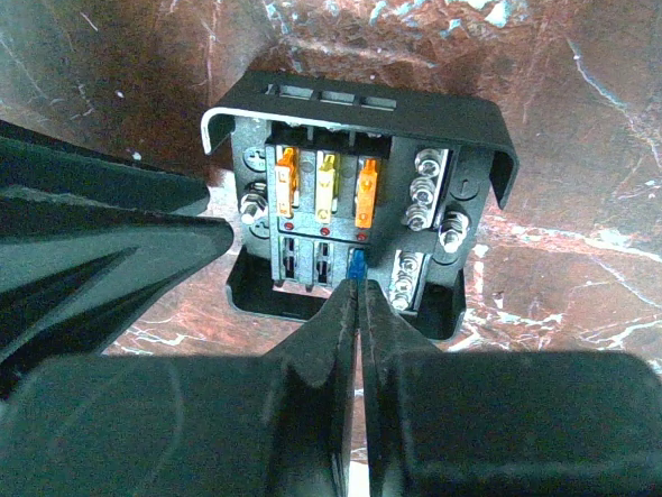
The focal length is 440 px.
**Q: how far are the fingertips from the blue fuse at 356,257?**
My estimate: 1.0 centimeters.

